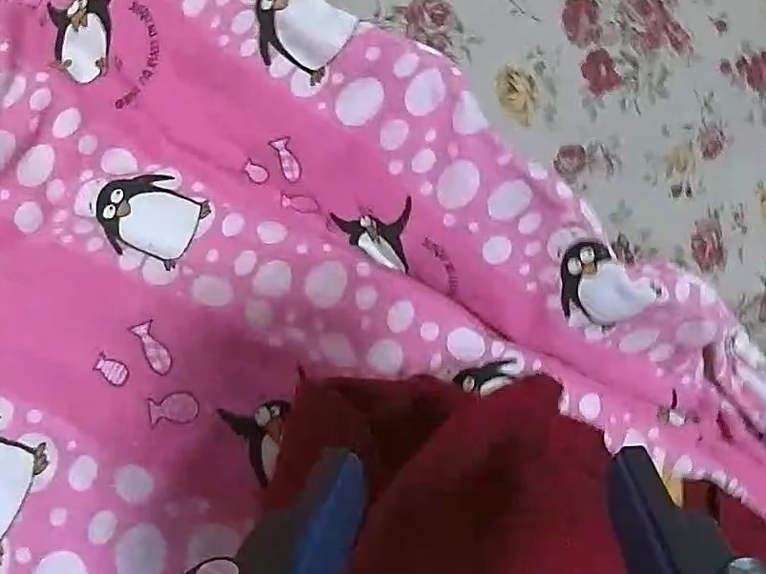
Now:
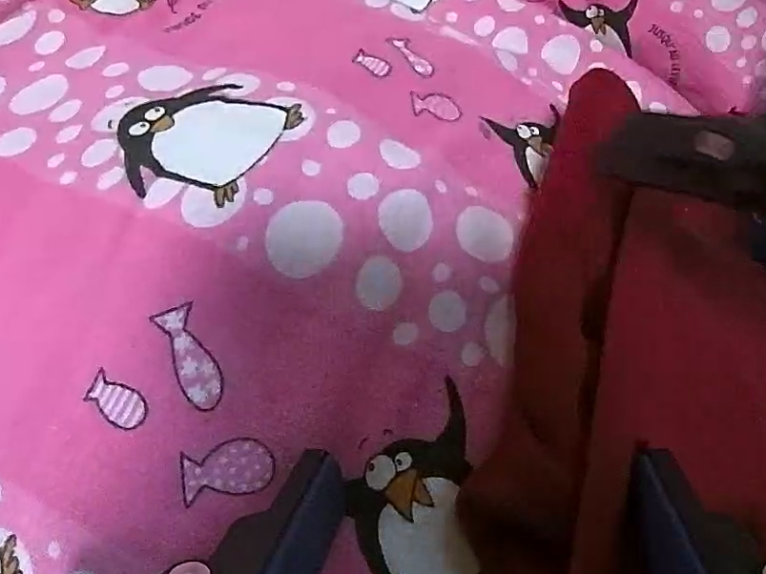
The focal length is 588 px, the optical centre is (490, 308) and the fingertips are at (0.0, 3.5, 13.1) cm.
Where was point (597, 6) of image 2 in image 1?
[369, 216]
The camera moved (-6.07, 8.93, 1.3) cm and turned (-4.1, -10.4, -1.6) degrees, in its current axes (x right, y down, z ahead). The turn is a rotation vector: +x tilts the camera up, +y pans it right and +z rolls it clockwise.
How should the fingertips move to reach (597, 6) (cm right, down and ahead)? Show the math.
In image 1: (369, 216)
Lens distortion: too large to triangulate
Estimated depth ≈ 26.7 cm
Right of the camera ≈ 5.5 cm
Down from the camera ≈ -15.4 cm
From the fingertips = (right, down, depth) - fingertips = (5.5, -15.4, 26.7) - (0.0, 3.5, 13.1) = (5.5, -18.9, 13.6) cm
Would closing now pinch that exact spot? no
